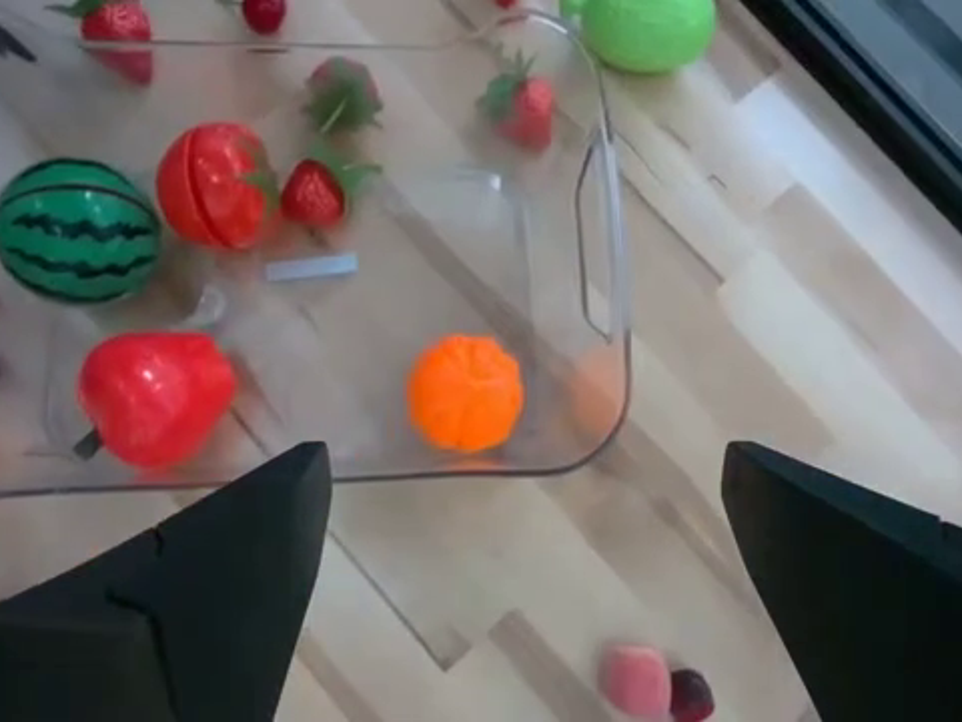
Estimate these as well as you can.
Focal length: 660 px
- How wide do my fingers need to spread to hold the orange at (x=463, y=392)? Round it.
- 5 centimetres
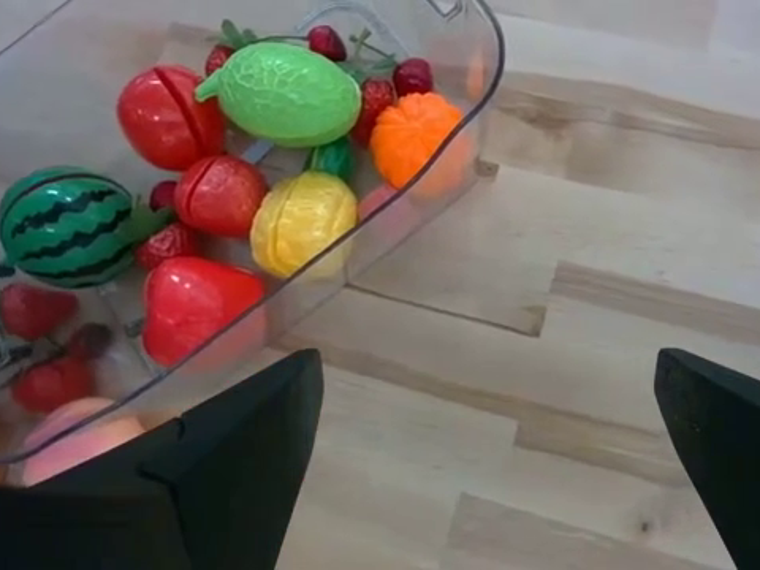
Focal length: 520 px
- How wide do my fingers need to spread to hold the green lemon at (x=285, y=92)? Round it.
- 6 centimetres
